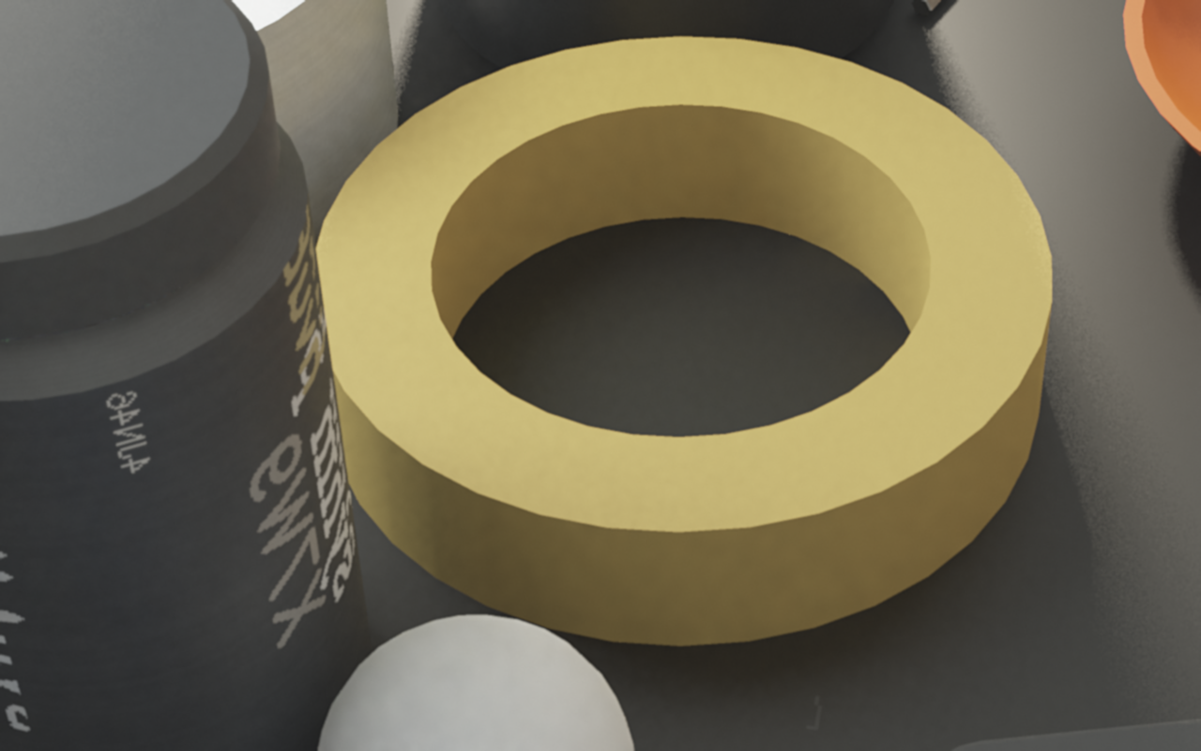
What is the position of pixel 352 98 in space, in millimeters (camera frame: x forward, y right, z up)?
(439, -41, 46)

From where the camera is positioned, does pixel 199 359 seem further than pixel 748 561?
No

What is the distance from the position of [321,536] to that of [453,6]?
0.172 m

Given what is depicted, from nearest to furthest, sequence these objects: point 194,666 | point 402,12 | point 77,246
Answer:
point 77,246 < point 194,666 < point 402,12

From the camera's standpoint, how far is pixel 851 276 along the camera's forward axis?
438 mm

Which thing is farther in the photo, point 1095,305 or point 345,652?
point 1095,305

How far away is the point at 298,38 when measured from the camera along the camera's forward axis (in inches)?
16.50

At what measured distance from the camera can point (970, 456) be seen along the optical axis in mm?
380

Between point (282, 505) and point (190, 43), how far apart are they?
5.8 centimetres

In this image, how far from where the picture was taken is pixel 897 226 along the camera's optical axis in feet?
1.383

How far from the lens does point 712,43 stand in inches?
17.50

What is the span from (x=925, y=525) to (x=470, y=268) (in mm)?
92

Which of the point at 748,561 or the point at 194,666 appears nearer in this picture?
the point at 194,666

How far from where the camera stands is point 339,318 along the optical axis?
1.308 ft

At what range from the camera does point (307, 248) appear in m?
0.316

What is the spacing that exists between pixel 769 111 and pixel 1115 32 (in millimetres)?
86

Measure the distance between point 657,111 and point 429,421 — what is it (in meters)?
0.079

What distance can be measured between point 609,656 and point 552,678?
5.2 cm

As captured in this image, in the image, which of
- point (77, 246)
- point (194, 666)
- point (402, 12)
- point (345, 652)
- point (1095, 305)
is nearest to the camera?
point (77, 246)

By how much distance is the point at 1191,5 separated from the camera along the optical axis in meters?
0.468

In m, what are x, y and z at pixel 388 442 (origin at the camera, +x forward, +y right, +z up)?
(0.381, -0.030, -0.010)

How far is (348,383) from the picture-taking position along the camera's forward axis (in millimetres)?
389

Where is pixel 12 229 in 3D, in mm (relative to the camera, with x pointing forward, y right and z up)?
(284, -62, 16)
